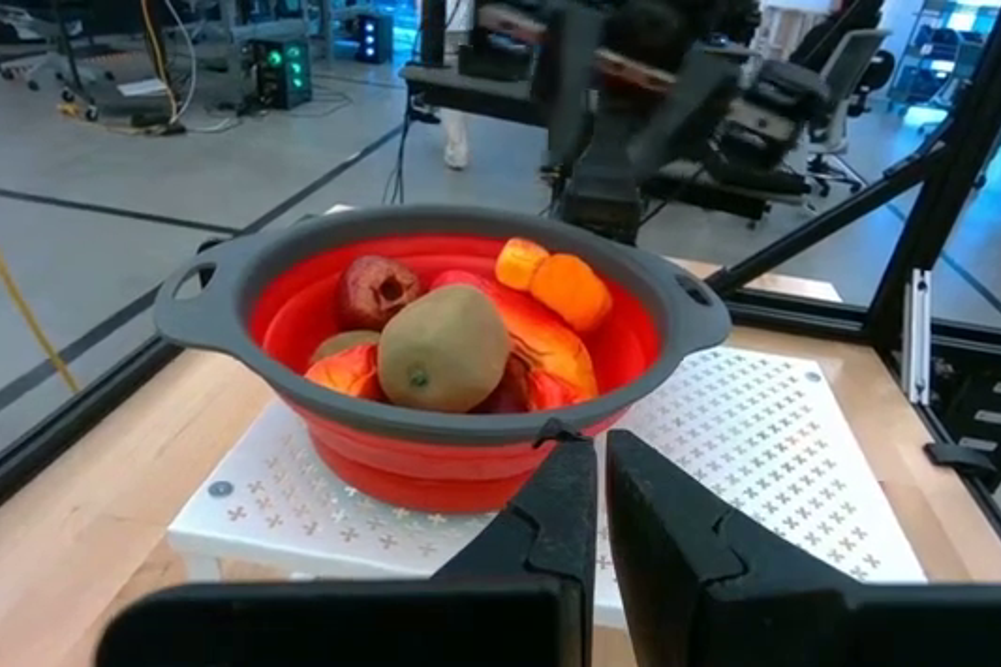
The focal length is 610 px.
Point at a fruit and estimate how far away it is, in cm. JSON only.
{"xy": [444, 341], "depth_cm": 22.2}
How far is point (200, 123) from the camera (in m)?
3.959
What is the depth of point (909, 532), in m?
0.475
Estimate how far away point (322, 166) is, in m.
3.537
